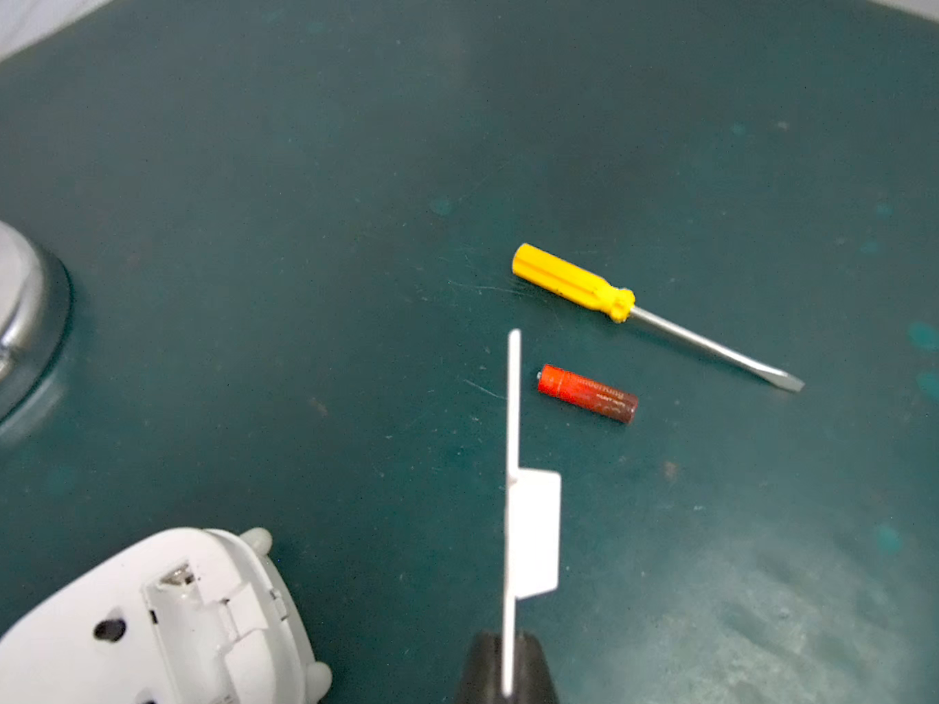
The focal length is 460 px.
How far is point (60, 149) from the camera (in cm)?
30.3
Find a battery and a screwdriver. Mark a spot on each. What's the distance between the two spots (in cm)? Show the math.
Battery: at (562, 384), depth ≈ 22.3 cm
Screwdriver: at (539, 267), depth ≈ 24.5 cm
Offset in the image plane ≈ 6.0 cm
Depth offset = 24.5 − 22.3 = 2.2 cm
Straight-line distance = √(offset in the image plane² + depth offset²) = √(6.0² + 2.2²) = 6.4 cm
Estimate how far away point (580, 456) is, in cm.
21.9
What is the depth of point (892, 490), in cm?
21.2
